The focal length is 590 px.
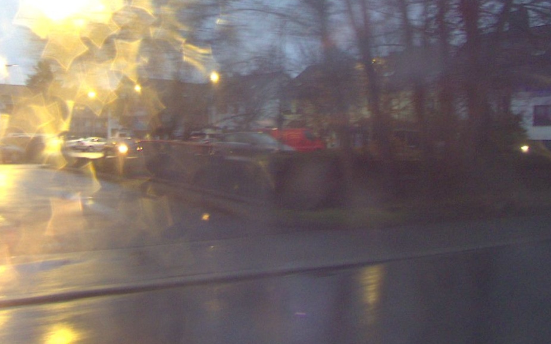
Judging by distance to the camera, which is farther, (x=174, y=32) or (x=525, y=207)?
(x=525, y=207)

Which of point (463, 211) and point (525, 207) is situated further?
point (525, 207)

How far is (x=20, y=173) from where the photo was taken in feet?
51.7

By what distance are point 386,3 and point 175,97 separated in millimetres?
8751

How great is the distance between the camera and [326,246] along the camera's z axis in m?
8.59

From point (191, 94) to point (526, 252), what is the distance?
1075cm

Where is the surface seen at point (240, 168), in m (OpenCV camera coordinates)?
(-0.71, -0.07, 11.47)

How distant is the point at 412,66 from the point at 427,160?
2.53m

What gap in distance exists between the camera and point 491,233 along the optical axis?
10.4 m

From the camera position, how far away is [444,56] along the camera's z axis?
1599 centimetres

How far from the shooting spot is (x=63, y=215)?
9770 millimetres

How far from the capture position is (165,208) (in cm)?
1096

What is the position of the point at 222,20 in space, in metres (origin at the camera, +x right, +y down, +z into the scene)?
(-1.03, -2.85, 11.32)

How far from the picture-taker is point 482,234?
1023cm

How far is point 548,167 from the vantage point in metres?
25.5

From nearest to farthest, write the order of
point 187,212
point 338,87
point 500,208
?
point 187,212
point 500,208
point 338,87

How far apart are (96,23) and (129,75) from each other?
2110 mm

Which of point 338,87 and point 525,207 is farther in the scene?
point 338,87

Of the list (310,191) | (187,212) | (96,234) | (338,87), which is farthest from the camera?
(310,191)

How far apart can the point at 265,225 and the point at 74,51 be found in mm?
8908

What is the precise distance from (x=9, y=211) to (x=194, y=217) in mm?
3266

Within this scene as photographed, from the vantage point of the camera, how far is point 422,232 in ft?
32.8

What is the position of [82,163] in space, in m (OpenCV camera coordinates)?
(-6.48, -0.27, 19.00)
